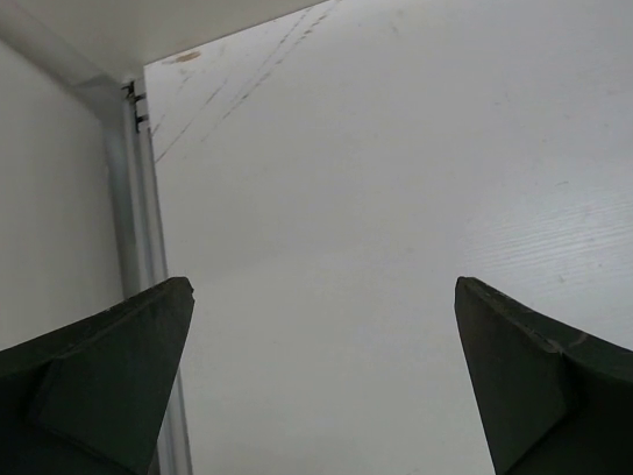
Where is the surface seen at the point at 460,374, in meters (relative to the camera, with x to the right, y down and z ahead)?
(0.125, 0.119, 0.389)

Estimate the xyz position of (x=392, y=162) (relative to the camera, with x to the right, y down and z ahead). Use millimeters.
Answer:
(75, -74, 445)

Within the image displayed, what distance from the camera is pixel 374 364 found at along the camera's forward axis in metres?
0.409

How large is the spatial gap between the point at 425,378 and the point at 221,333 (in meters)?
0.200

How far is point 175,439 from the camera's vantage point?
1.506ft

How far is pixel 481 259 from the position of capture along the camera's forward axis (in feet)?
1.326

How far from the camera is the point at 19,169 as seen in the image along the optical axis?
451 mm

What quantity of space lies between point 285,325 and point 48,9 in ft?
1.251

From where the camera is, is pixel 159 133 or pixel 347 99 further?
pixel 159 133

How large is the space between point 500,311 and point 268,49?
471 millimetres

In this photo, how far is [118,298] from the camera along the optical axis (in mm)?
539

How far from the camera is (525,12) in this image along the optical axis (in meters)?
0.442

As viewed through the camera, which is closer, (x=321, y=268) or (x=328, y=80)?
(x=321, y=268)

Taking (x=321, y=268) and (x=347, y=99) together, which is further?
(x=347, y=99)

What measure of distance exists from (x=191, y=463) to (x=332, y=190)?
0.295m

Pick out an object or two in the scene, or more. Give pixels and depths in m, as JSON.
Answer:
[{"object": "metal strip", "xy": [146, 220], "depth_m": 0.559}]

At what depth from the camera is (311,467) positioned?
1.325 feet

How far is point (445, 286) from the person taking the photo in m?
0.407
